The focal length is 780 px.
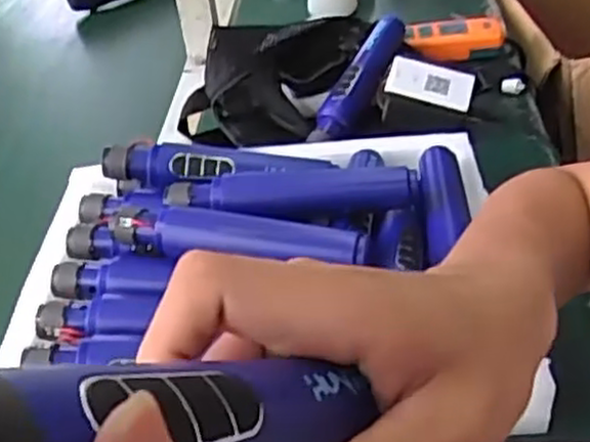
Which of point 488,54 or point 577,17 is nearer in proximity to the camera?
point 488,54

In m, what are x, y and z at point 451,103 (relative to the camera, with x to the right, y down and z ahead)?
(0.149, -0.112, 0.747)

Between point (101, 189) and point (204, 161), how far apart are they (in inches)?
3.93

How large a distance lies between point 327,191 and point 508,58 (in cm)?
41.6

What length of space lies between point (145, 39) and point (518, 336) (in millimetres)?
1015

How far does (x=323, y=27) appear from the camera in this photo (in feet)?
2.761

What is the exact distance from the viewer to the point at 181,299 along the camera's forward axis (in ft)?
0.649

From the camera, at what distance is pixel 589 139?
89.5 cm

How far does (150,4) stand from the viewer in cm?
117.9

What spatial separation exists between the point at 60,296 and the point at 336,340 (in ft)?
1.353

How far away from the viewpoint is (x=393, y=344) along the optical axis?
0.674 ft

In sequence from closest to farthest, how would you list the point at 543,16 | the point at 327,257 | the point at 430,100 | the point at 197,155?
1. the point at 327,257
2. the point at 197,155
3. the point at 430,100
4. the point at 543,16

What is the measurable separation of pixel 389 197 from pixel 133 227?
0.189 meters

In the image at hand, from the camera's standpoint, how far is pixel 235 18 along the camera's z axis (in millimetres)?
1117

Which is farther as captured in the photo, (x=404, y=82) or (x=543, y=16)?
(x=543, y=16)

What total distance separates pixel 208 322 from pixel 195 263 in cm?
1.6

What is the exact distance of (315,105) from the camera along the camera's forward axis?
0.808 metres

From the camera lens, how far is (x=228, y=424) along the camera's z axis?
15.8cm

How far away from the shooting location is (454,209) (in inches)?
22.33

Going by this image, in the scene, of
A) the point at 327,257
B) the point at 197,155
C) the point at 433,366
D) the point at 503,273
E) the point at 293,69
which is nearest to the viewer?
the point at 433,366

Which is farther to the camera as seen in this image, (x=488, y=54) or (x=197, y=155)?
(x=488, y=54)

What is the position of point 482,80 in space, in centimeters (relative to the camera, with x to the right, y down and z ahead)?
(20.1, -15.1, 83.9)

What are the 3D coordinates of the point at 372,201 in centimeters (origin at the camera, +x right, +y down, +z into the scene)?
(5.7, -1.5, 57.6)
